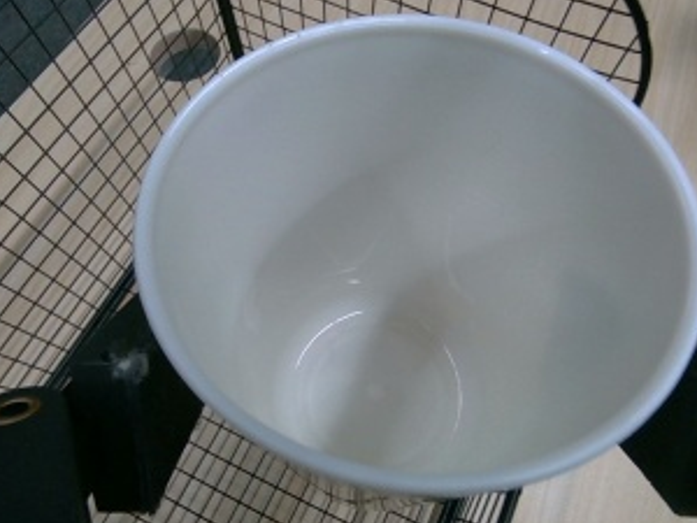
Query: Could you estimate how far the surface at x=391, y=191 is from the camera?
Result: about 0.094 m
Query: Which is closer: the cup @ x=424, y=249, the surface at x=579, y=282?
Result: the surface at x=579, y=282
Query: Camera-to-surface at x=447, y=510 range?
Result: about 0.233 m
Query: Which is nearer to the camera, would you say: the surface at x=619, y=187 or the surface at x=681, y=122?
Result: the surface at x=619, y=187
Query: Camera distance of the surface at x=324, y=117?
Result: about 0.076 m
